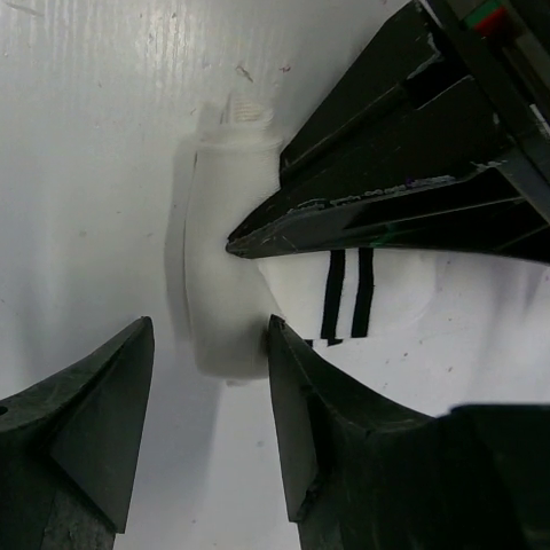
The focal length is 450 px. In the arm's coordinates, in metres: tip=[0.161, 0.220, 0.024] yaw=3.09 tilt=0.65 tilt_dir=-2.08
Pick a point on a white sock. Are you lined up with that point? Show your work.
White sock: pixel (227, 287)
Where the gripper would land if it went straight down: (199, 315)
Gap right in the picture ≈ 0.009 m
Gap up in the picture ≈ 0.011 m
Picture right, in the arm's axes = (cos(yaw), sin(yaw)) = (cos(3.09), sin(3.09)) = (-0.999, 0.052)
Picture up, in the arm's axes = (-sin(yaw), cos(yaw)) = (-0.052, -0.999)
Move = gap right · picture right + gap up · picture up = 0.009 · (-0.999, 0.052) + 0.011 · (-0.052, -0.999) = (-0.010, -0.011) m
New position = tip + move = (0.161, 0.220) + (-0.010, -0.011) = (0.151, 0.209) m
Length of the move = √((-0.010)² + (-0.011)²) = 0.015 m
Lined up (within 0.02 m)? 0.015 < 0.02, so yes
